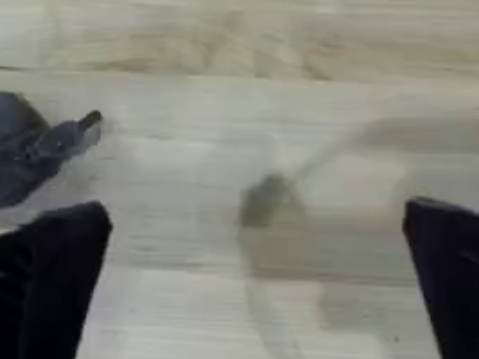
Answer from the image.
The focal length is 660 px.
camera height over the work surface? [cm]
roughly 44.5 cm
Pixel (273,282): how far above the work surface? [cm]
roughly 0.0 cm
